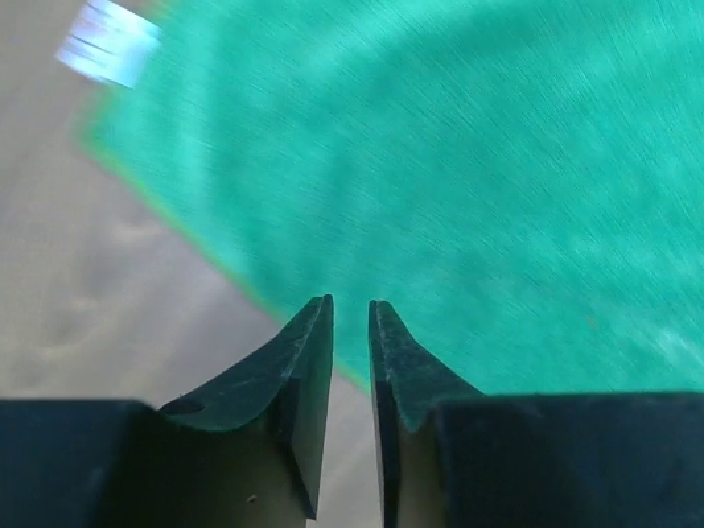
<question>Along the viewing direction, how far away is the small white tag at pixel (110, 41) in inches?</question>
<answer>~7.1 inches</answer>
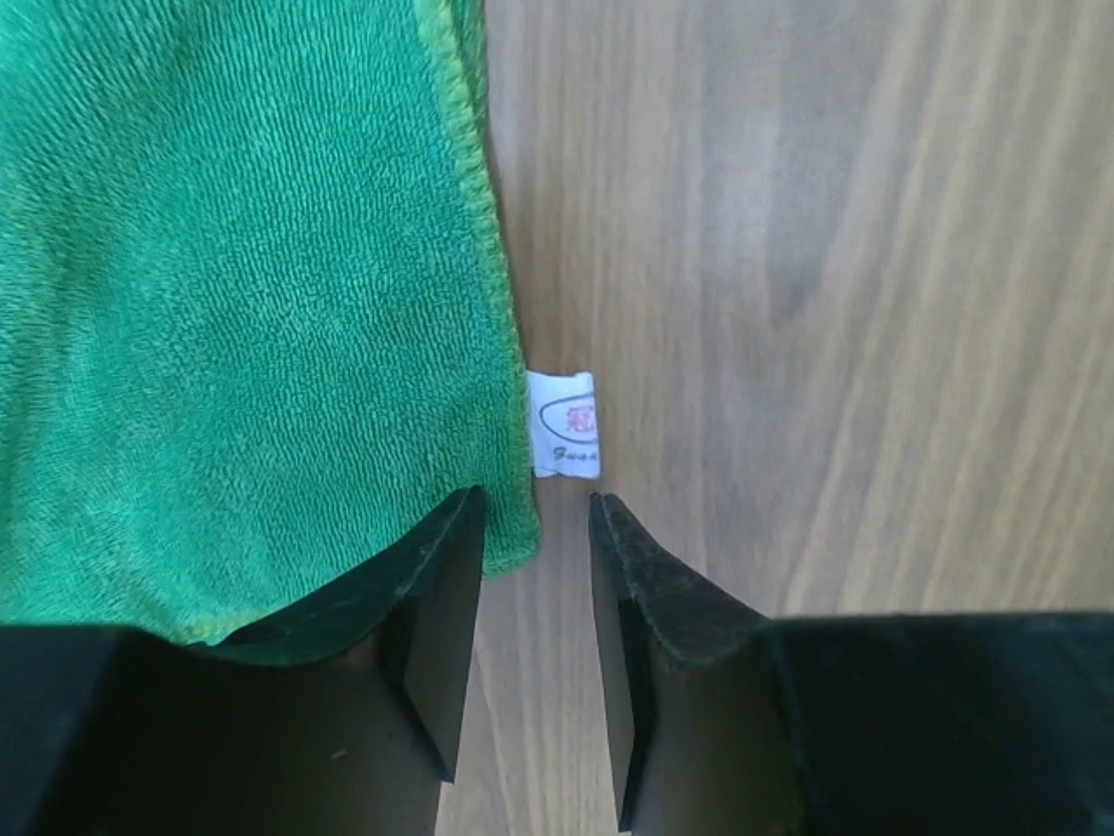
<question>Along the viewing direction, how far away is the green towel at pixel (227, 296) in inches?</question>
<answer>~5.4 inches</answer>
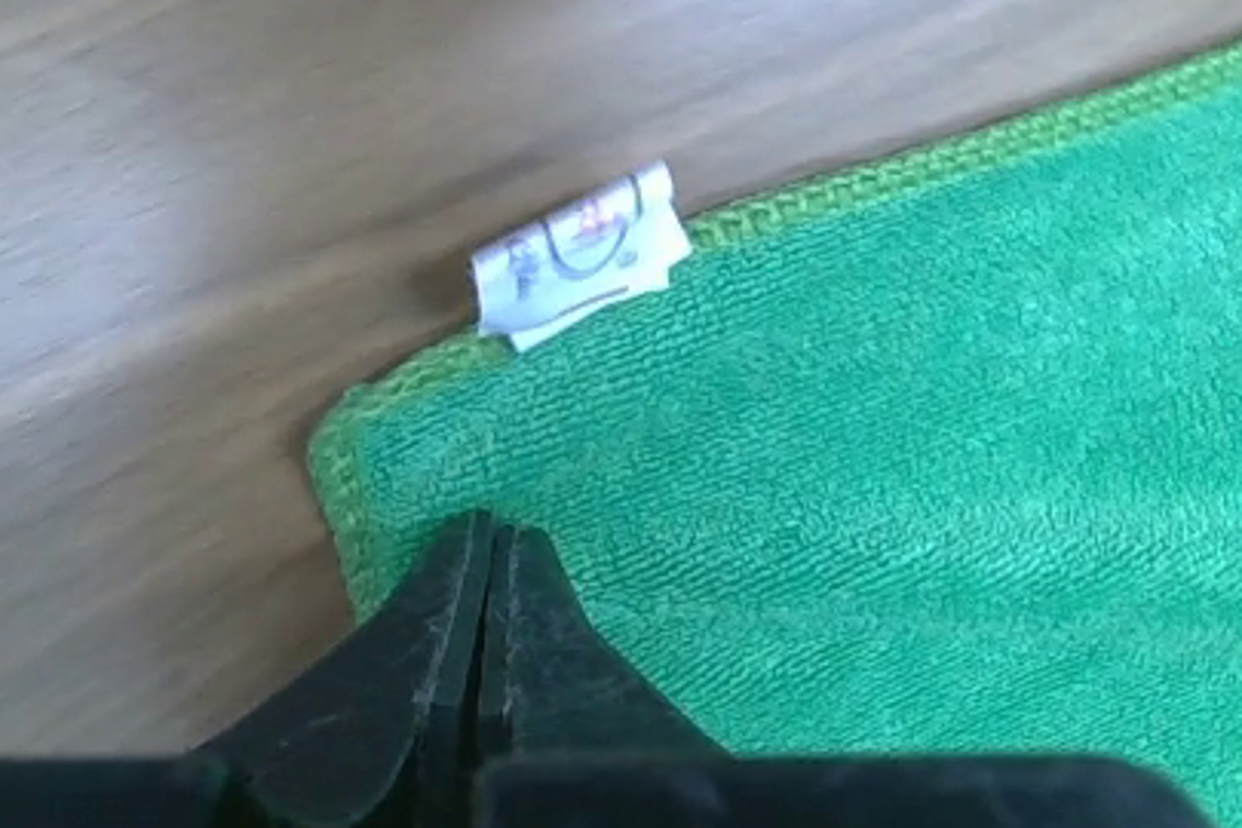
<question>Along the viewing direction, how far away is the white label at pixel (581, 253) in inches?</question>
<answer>~5.7 inches</answer>
